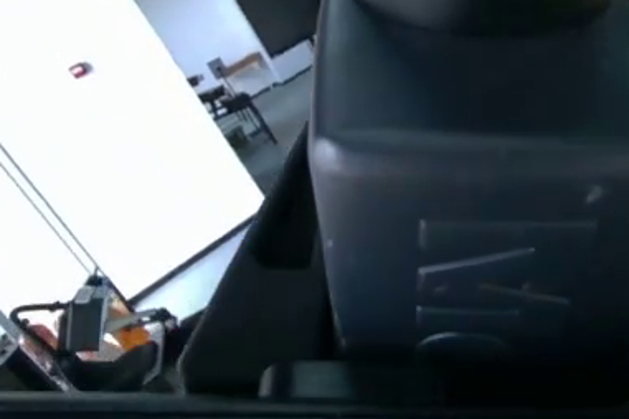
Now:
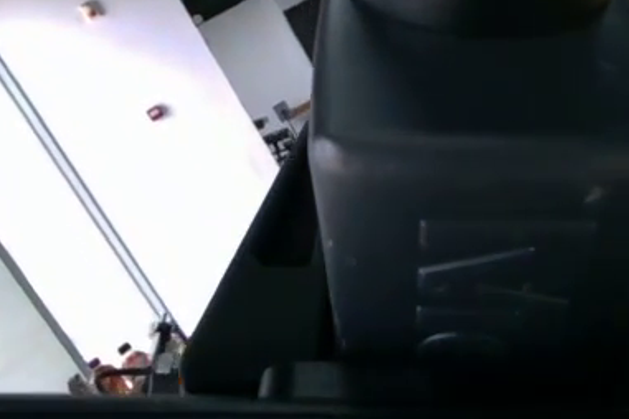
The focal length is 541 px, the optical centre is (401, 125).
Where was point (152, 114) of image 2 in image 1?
[74, 72]
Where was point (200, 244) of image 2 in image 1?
[133, 205]
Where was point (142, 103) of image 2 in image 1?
[63, 60]
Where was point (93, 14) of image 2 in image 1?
out of view
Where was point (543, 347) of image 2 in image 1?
on the gripper
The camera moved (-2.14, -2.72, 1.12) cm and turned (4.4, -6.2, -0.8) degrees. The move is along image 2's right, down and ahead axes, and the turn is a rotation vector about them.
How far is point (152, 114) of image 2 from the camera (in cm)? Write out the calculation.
In image 1: (74, 72)
Lens distortion: small
With the camera's turn undone = (74, 72) rotated by (-4.4, 6.2, 0.8) degrees = (151, 112)
Disparity in y = 112 - 114 = -2 px, too small to triangulate
Depth by eye ≈ 333.4 cm
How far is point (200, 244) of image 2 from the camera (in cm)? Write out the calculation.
In image 1: (133, 205)
Lens distortion: small
With the camera's turn undone = (133, 205) rotated by (-4.4, 6.2, 0.8) degrees = (198, 240)
Disparity in y = 240 - 244 = -4 px, too small to triangulate
Depth by eye ≈ 344.6 cm
